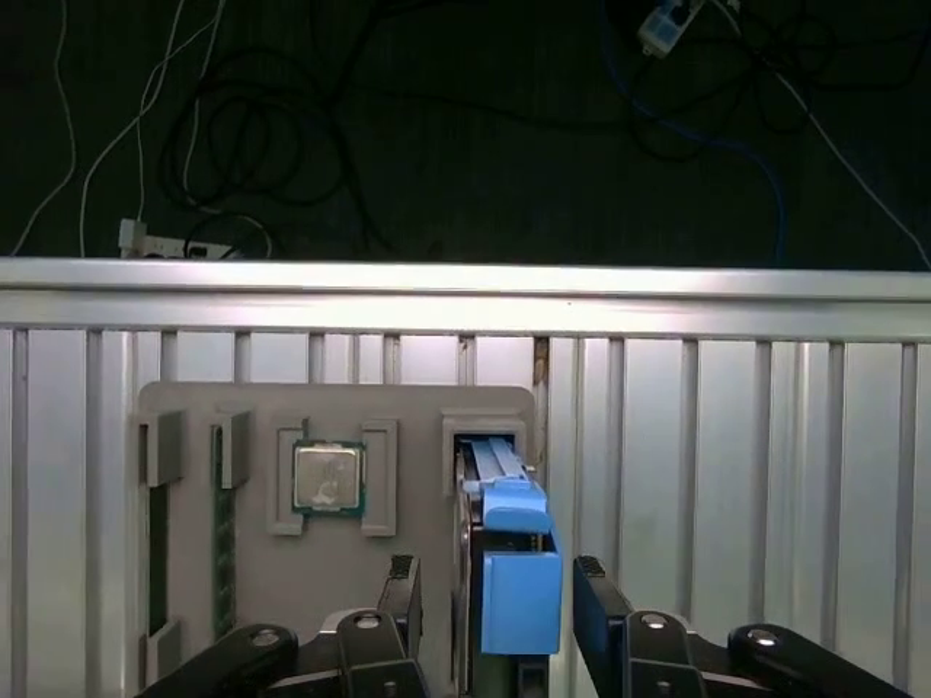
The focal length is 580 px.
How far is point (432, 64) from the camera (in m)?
1.124
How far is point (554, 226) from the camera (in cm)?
113.3
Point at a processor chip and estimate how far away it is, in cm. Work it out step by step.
Location: (328, 468)
Edges: (328, 442), (328, 512)
Size in pixels = 512 - 442 = 70 px
True size ~ 3.5 cm
Distance = focal length * true size / size in pixels = 580 * 3.5 / 70 = 29.0 cm
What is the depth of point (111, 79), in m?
1.145
